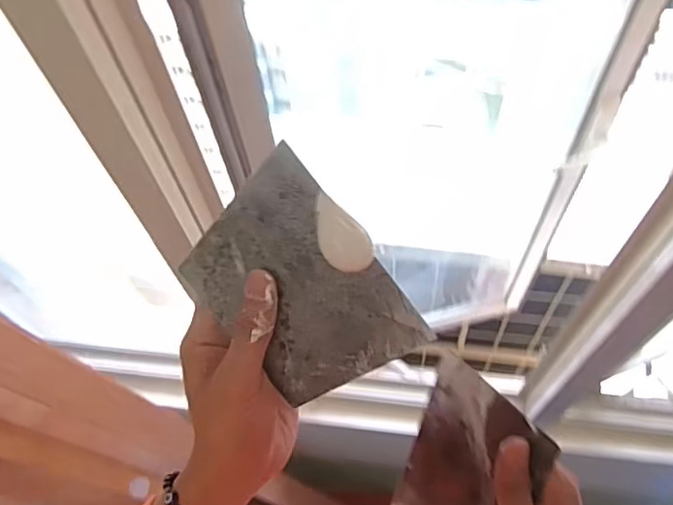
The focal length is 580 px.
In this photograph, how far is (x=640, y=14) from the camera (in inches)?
25.73

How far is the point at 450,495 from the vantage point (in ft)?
1.258

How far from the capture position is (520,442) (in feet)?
1.079

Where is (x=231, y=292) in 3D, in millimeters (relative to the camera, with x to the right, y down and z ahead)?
(-62, 26, 355)

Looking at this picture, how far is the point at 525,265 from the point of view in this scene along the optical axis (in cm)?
111.7

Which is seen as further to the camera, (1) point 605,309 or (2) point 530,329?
(2) point 530,329

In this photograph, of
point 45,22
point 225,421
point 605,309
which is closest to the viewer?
point 225,421

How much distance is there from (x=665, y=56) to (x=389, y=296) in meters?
0.914

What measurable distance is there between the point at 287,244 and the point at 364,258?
47mm

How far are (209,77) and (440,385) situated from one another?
398 mm

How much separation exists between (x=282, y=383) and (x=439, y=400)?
0.108 meters

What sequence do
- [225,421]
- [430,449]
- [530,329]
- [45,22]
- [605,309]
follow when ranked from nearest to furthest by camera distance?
[225,421] < [430,449] < [45,22] < [605,309] < [530,329]

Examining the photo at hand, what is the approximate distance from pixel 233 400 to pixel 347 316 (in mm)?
83

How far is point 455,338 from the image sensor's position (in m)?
1.546

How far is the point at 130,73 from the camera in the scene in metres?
0.552

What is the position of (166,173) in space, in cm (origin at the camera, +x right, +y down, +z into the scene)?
(-17.1, -7.6, 62.4)

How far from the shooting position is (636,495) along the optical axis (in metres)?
1.636

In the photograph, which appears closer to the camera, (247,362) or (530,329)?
(247,362)

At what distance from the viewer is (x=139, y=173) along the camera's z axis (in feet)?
1.970

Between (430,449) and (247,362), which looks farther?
(430,449)

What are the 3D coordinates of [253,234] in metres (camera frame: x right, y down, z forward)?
(-0.048, -0.008, 0.351)

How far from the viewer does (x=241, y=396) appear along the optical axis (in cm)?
32.8

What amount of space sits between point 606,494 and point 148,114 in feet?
5.762
